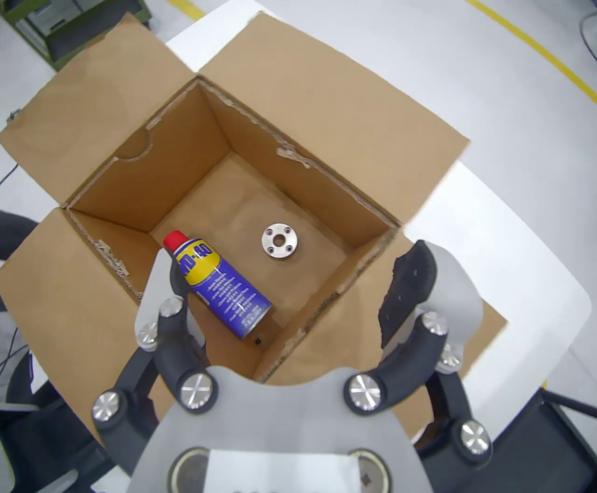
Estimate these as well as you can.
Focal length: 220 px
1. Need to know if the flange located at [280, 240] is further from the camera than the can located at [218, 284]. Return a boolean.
True
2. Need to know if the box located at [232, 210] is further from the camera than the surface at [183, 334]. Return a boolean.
True
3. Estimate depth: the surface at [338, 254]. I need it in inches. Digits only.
14.5
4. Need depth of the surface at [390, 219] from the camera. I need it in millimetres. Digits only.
225
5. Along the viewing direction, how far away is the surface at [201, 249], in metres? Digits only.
0.331
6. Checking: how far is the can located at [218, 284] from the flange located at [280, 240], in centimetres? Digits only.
12.0
